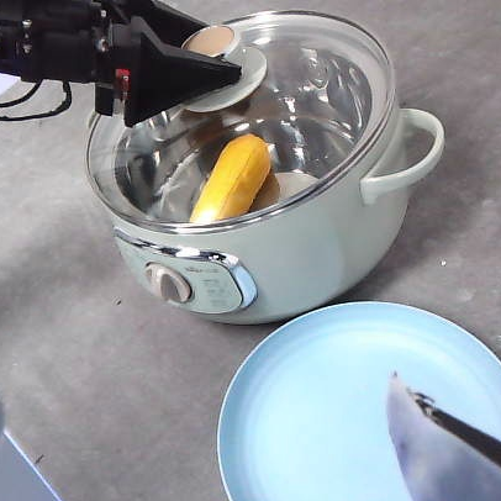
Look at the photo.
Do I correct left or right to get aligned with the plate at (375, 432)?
For alignment with the plate at (375, 432), the direction of travel is right.
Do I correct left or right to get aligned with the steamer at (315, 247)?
For alignment with the steamer at (315, 247), the direction of travel is right.
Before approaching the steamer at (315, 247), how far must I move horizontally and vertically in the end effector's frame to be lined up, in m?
The in-plane displacement from the gripper axis to the steamer at (315, 247) amounts to 0.08 metres right and 0.04 metres down.
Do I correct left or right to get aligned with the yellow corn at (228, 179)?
For alignment with the yellow corn at (228, 179), the direction of travel is right.
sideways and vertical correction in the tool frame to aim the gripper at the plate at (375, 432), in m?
Aligning the claw with the plate at (375, 432) in the end effector's frame takes 0.12 metres right and 0.16 metres down.
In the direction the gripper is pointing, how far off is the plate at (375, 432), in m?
The axial distance from the jaws to the plate at (375, 432) is 0.21 metres.
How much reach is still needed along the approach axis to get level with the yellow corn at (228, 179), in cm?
The approach depth from the fingertips to the yellow corn at (228, 179) is about 35 centimetres.
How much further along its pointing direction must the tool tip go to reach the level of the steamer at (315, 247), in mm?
The gripper's remaining advance to be level with the steamer at (315, 247) is 256 millimetres.
